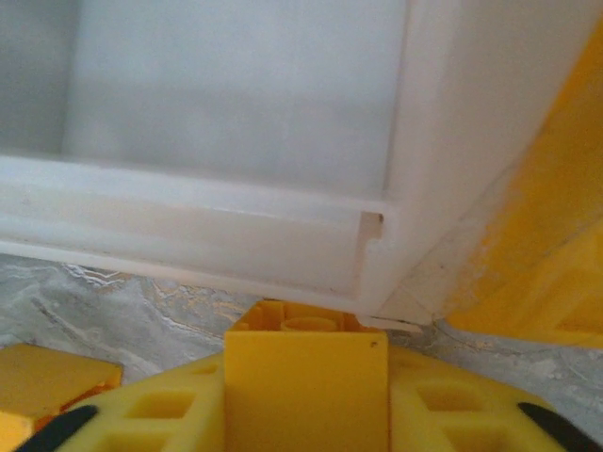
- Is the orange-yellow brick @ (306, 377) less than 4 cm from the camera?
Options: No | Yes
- No
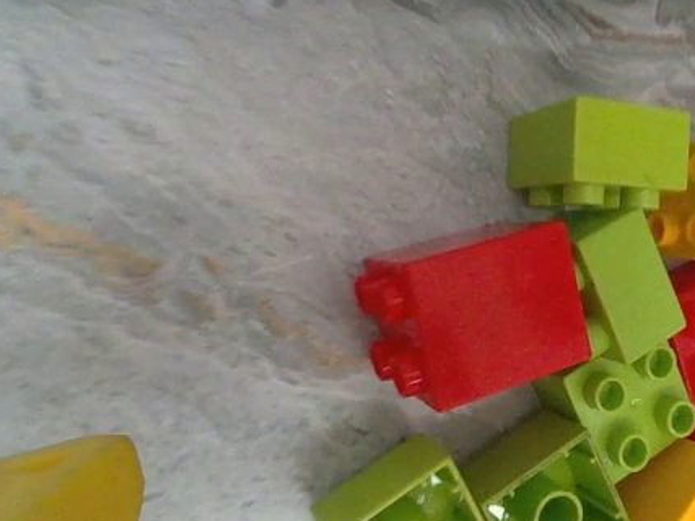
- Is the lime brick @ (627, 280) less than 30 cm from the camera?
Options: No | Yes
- Yes
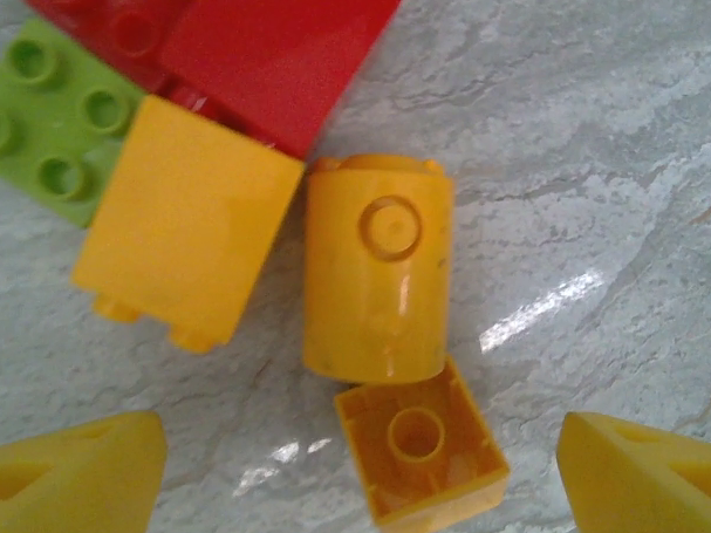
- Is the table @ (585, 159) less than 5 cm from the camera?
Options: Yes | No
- No
